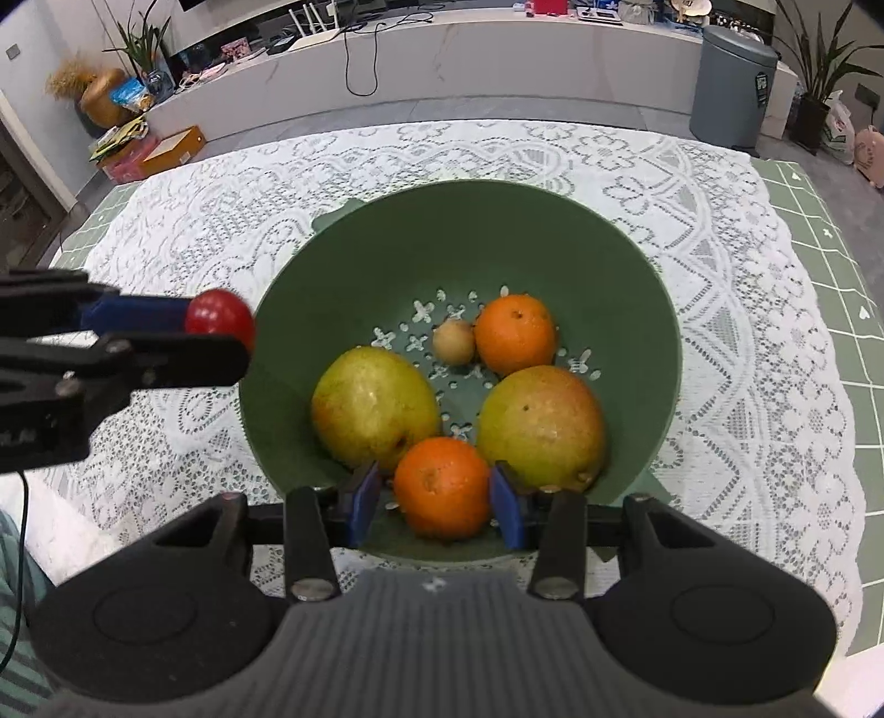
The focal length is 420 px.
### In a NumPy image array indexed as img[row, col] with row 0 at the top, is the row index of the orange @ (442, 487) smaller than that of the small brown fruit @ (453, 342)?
no

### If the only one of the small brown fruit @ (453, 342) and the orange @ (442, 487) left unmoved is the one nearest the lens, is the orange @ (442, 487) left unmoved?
yes

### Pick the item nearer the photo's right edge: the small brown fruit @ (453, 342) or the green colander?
the green colander

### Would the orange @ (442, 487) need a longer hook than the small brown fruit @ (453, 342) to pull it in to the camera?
no

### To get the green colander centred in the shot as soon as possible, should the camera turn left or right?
right

